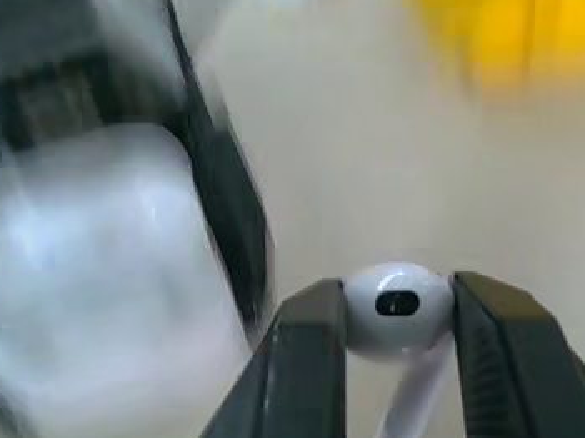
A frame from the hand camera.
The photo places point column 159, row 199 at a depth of 111 mm.
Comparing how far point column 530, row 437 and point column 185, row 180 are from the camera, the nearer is point column 530, row 437.
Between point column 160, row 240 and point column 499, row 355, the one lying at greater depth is point column 160, row 240.
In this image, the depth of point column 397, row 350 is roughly 97 mm.
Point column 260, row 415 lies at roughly 66 mm from the camera.
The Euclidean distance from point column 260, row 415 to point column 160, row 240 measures 52 mm.
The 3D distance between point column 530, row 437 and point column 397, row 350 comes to 37 mm.
